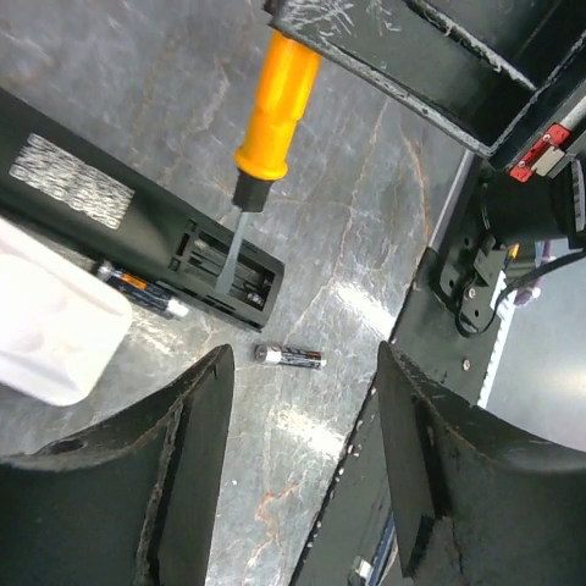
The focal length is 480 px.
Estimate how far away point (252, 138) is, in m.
0.156
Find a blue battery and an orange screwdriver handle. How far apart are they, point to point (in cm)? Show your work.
Blue battery: at (149, 296), depth ≈ 20.7 cm
Orange screwdriver handle: at (291, 67), depth ≈ 14.1 cm
Offset in the image plane ≈ 9.3 cm
Depth offset = 20.7 - 14.1 = 6.6 cm
Straight-line distance = sqrt(offset in the image plane^2 + depth offset^2) = sqrt(9.3^2 + 6.6^2) = 11.4 cm
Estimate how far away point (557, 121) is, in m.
0.140
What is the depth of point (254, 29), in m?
0.259
